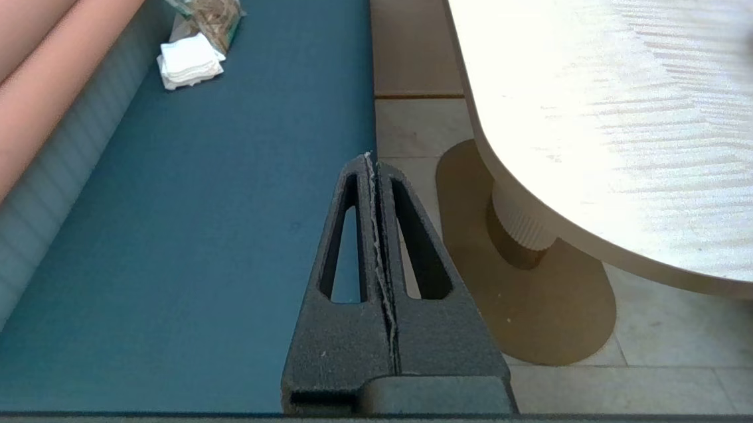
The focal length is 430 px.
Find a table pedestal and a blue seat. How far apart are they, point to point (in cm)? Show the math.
Table pedestal: pixel (538, 286), depth ≈ 109.1 cm
Blue seat: pixel (149, 327), depth ≈ 61.3 cm
Offset across the image ≈ 79.2 cm
Depth offset = 109.1 - 61.3 = 47.8 cm
Total distance = √(offset across the image² + depth offset²) = √(79.2² + 47.8²) = 92.5 cm
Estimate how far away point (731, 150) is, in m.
0.34
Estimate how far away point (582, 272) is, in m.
1.11
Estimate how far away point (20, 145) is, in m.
0.60
